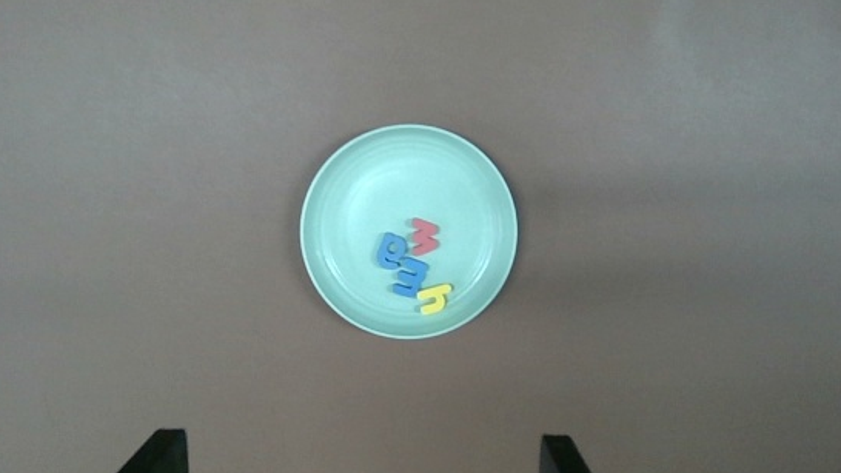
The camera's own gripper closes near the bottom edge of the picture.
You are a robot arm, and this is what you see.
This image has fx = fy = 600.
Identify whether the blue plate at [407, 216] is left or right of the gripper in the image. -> right
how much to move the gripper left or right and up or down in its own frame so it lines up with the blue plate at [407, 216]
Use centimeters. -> right by 1.3; up by 4.7
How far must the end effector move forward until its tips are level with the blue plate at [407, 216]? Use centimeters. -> 40.8
